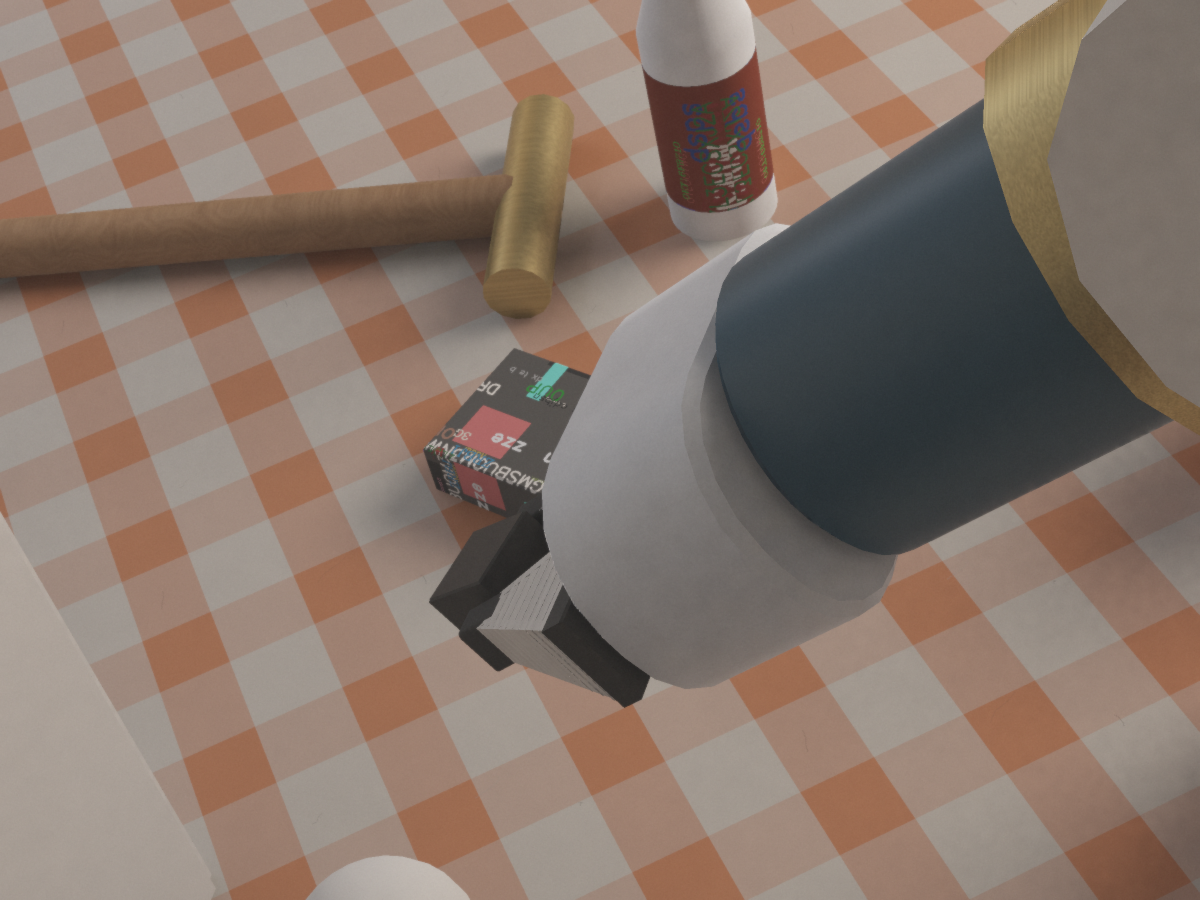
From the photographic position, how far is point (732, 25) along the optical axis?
2.440 ft

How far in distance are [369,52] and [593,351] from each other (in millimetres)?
247

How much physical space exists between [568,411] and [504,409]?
2.4cm

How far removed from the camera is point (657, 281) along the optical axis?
2.617 feet

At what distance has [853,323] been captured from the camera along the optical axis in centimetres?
34.7

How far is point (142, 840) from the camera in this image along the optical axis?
0.590 metres

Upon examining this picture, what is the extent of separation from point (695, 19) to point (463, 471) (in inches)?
7.32

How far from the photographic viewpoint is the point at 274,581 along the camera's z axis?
72.2 centimetres

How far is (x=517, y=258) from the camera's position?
0.781m

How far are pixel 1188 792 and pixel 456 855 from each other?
22.3 centimetres

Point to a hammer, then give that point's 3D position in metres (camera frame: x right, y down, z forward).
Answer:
[340, 221], at (-0.106, -0.094, 0.826)

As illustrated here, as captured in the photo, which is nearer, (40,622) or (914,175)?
(914,175)

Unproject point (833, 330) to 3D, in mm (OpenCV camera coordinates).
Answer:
(41, -21, 350)

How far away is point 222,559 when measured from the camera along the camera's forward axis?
73.4 cm

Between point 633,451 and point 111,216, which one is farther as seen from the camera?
point 111,216

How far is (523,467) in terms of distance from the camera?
0.708 meters

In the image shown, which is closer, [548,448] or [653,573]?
[653,573]

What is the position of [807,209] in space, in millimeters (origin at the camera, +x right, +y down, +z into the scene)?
(84, -97, 812)
